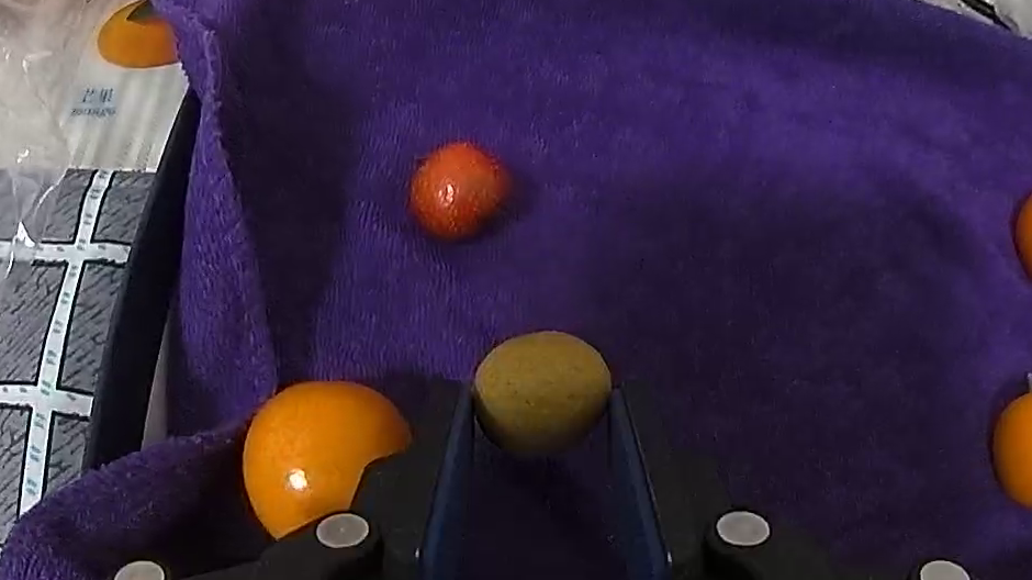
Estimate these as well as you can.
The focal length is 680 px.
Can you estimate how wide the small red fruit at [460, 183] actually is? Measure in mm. It's about 20 millimeters across.
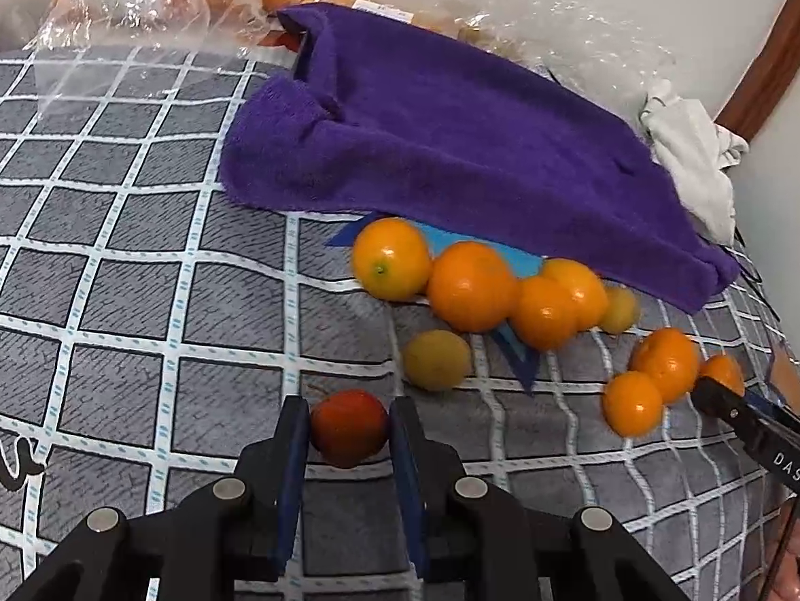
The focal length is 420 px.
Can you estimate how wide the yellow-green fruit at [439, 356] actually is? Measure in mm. It's about 26 millimeters across.
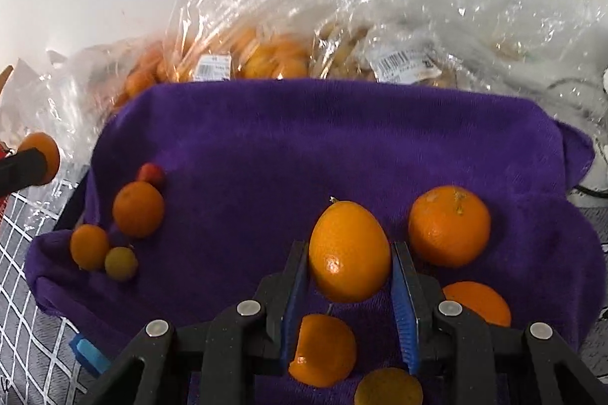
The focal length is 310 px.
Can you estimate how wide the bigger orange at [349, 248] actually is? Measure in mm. It's about 30 millimeters across.
